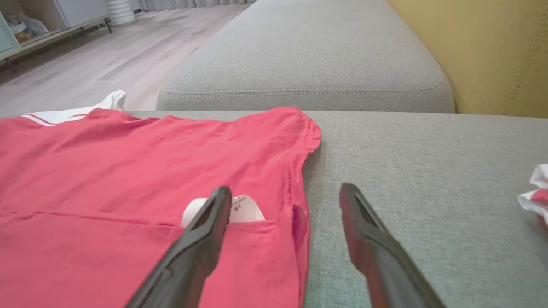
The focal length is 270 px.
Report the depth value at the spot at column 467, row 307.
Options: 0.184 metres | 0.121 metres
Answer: 0.121 metres
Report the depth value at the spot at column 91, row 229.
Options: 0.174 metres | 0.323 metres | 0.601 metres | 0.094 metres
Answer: 0.174 metres
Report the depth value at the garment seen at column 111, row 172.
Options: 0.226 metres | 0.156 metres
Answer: 0.226 metres
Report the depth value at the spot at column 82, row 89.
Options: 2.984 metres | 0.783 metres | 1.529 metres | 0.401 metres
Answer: 1.529 metres
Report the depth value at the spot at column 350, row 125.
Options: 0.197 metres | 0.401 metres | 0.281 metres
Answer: 0.281 metres
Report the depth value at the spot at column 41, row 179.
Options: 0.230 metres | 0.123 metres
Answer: 0.230 metres
